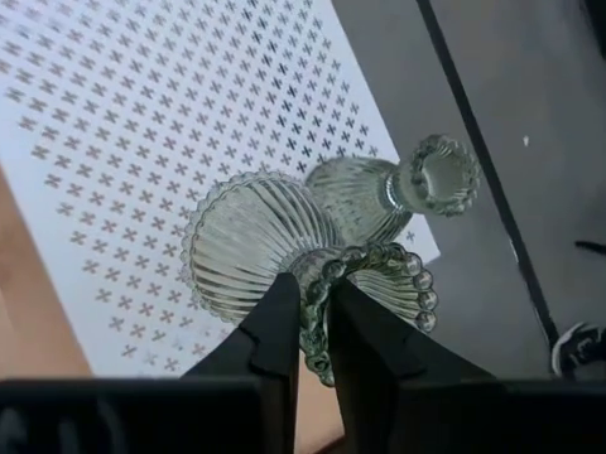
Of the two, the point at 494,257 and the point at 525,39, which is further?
the point at 525,39

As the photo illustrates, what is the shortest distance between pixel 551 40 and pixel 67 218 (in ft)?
7.98

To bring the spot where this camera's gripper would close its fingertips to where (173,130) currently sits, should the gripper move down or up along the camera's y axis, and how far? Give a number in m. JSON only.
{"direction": "up", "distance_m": 0.073}

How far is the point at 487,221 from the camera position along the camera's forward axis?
1.71m

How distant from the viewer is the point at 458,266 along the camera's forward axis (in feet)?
5.31

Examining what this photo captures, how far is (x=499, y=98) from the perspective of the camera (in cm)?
182.8

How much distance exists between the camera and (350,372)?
83 millimetres

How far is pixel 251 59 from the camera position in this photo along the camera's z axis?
0.26m

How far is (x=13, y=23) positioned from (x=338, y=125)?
192 mm

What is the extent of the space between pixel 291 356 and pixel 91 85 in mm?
206

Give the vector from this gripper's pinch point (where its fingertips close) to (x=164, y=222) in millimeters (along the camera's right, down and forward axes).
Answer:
(-78, -21, 108)

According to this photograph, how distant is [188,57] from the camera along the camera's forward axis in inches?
9.35

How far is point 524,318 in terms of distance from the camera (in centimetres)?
173.1

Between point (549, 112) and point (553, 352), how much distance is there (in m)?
1.07

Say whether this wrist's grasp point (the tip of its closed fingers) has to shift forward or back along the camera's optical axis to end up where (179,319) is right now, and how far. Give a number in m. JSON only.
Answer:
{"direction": "forward", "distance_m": 0.105}

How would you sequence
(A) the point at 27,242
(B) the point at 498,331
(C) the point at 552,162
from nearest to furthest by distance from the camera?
(A) the point at 27,242 → (B) the point at 498,331 → (C) the point at 552,162

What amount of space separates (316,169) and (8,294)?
262mm

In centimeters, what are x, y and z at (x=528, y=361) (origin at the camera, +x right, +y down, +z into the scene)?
(90.5, 54.2, 171.1)

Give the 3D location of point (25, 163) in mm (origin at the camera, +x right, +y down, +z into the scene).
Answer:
(-138, -32, 195)

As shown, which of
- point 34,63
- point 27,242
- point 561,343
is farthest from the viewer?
point 561,343

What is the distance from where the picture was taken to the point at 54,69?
20.6 cm

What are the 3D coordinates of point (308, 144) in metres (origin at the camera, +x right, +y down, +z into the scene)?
(0.003, -0.053, 0.264)

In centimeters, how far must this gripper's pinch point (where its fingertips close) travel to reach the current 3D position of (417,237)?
19.7

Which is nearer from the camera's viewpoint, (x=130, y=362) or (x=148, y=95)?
(x=130, y=362)

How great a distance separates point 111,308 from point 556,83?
7.640ft

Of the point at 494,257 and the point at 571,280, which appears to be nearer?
the point at 494,257

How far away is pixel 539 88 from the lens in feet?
6.40
